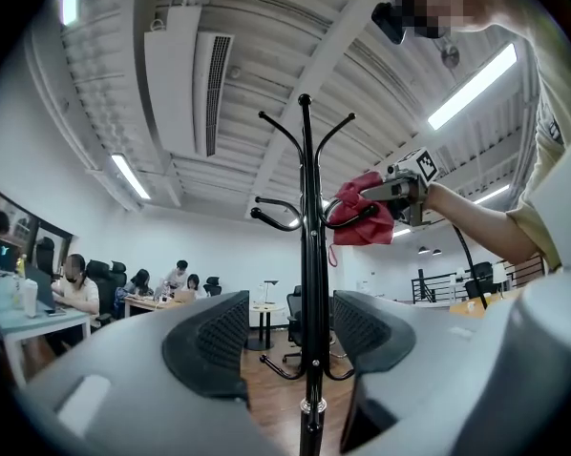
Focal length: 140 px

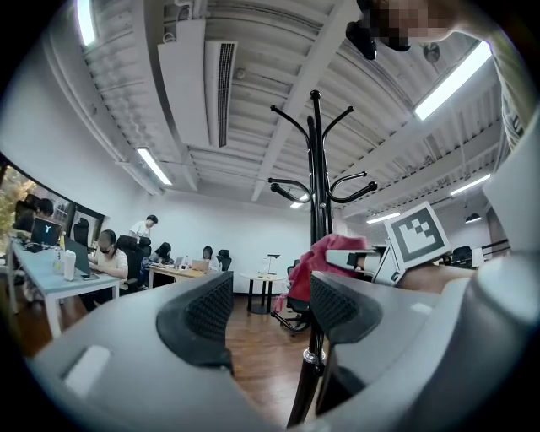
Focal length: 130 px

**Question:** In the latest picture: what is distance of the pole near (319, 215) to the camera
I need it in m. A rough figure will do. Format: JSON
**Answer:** {"result_m": 0.3}

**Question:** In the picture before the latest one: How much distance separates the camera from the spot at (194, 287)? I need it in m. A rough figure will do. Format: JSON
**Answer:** {"result_m": 2.2}

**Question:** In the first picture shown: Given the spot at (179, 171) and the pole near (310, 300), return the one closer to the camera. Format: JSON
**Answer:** {"result": "pole near (310, 300)"}

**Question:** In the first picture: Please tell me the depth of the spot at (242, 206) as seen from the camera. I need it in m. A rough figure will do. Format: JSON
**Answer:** {"result_m": 3.5}

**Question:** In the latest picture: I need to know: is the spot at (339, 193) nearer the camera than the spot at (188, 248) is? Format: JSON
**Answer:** {"result": false}

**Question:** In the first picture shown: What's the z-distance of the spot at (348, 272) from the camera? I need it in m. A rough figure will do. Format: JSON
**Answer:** {"result_m": 4.0}

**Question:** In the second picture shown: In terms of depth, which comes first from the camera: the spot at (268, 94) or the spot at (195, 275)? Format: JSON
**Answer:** {"result": "spot at (268, 94)"}

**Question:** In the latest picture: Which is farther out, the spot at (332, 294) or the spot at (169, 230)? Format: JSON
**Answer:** {"result": "spot at (169, 230)"}

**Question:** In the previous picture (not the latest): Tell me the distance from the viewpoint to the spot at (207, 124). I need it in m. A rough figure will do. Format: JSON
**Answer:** {"result_m": 1.2}

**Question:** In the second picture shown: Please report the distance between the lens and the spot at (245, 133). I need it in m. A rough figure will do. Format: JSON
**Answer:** {"result_m": 1.8}

